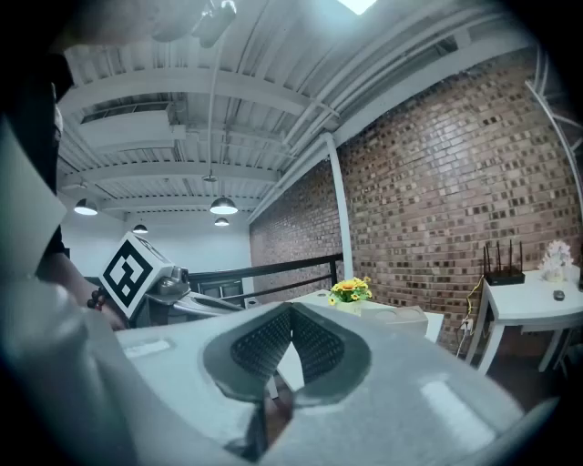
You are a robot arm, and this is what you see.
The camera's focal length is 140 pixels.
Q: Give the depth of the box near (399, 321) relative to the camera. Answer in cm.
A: 35.0 centimetres
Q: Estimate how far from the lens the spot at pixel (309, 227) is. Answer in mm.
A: 2215 millimetres
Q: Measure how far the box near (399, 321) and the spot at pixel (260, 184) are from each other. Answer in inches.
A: 152.3 inches
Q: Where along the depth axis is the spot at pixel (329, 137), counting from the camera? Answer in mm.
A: 1532 millimetres
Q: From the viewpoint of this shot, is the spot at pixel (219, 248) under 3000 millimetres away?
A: no
